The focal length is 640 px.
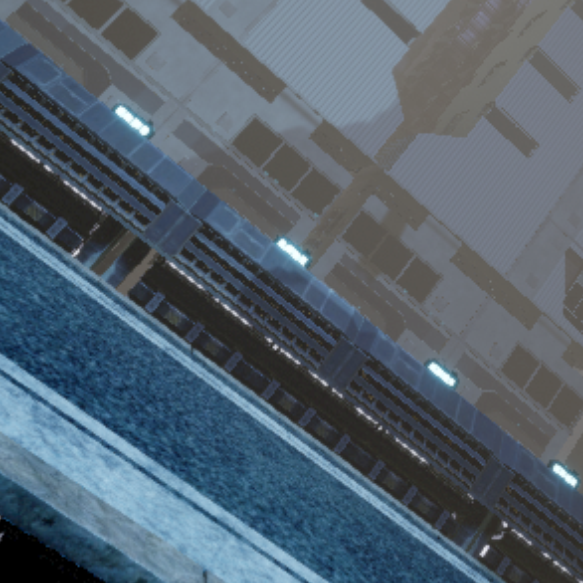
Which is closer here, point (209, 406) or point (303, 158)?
point (209, 406)

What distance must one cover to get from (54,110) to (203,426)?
14.0 m

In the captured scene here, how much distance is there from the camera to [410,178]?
44648 mm

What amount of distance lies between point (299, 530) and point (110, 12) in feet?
139

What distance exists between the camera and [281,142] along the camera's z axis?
43160 mm

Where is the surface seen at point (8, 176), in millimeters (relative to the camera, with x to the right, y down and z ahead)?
(-7311, -3184, 17788)

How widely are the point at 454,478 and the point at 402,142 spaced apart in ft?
106

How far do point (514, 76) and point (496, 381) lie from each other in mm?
23124

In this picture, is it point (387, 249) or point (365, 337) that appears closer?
point (365, 337)

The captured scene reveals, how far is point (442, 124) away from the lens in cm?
5370

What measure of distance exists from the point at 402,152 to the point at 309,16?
38.2ft

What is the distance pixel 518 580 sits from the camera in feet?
68.8

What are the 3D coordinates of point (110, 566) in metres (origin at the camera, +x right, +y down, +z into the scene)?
(-0.64, 0.99, 2.74)

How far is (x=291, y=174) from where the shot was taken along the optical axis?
43.5m

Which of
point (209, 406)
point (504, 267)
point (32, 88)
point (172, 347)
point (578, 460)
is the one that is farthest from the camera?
point (578, 460)

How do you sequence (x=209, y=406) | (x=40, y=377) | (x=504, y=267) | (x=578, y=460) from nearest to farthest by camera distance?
(x=40, y=377), (x=209, y=406), (x=504, y=267), (x=578, y=460)

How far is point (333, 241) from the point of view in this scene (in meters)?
44.5

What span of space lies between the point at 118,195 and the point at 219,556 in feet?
49.4

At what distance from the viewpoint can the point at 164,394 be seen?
5.17 metres

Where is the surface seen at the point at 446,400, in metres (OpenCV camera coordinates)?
(4.76, 3.20, 19.63)

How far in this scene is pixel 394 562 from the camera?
18.5ft

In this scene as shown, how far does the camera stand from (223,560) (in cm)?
339

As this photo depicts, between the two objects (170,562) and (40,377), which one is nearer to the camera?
(170,562)
